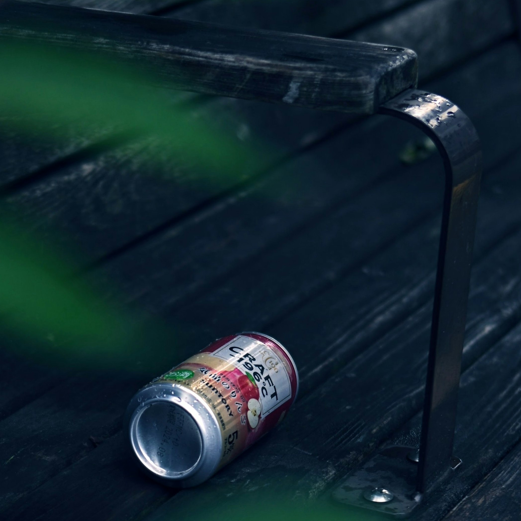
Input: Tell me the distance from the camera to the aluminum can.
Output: Approximately 1.25 m.
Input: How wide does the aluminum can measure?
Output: Approximately 0.07 m.
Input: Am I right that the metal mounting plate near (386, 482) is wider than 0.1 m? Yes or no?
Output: No.
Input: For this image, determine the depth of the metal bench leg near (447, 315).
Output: Approximately 1.25 m.
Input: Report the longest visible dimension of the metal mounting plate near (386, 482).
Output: Approximately 0.08 m.
